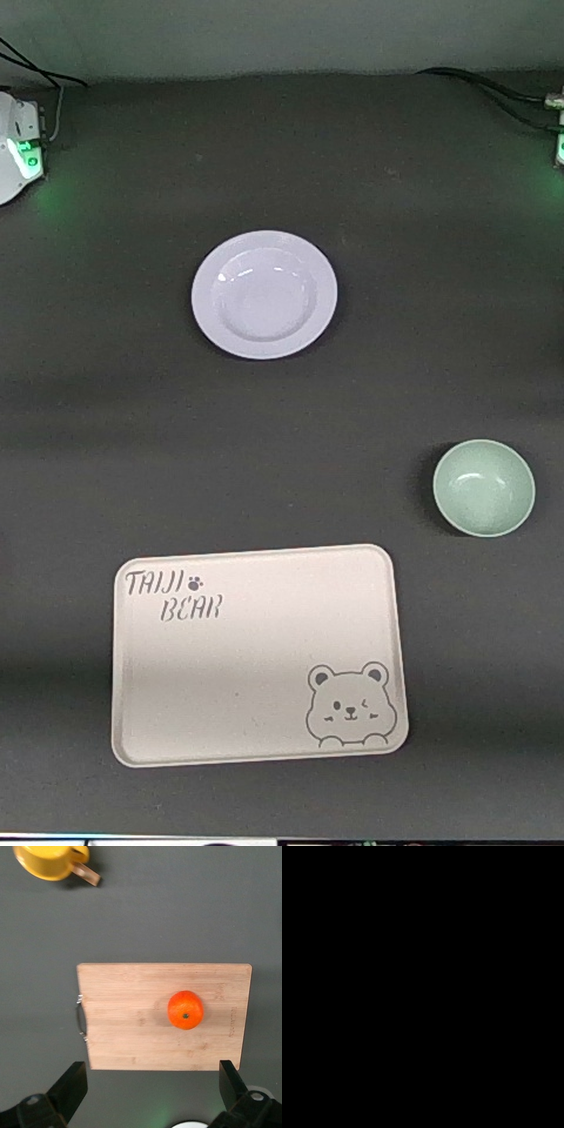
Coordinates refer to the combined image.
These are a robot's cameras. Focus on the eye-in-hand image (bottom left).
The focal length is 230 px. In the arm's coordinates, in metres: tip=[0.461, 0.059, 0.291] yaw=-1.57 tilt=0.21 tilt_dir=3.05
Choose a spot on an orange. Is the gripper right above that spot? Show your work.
Orange: pixel (185, 1010)
Spot straight below the gripper: (165, 978)
Error right in the picture ≈ 0.035 m
Error up in the picture ≈ -0.044 m
Picture right, in the arm's axes = (cos(yaw), sin(yaw)) = (cos(-1.57), sin(-1.57)) = (0.001, -1.000)
Picture up, in the arm's axes = (-sin(yaw), cos(yaw)) = (1.000, 0.001)
Move = error right * picture right + error up * picture up = 0.035 * (0.001, -1.000) + (-0.044) * (1.000, 0.001) = (-0.044, -0.035) m
New position = tip + move = (0.461, 0.059) + (-0.044, -0.035) = (0.417, 0.024) m
Distance to move = sqrt((-0.044)^2 + (-0.035)^2) = 0.056 m
Lined up (within 0.02 m)? 0.056 >= 0.02, so no
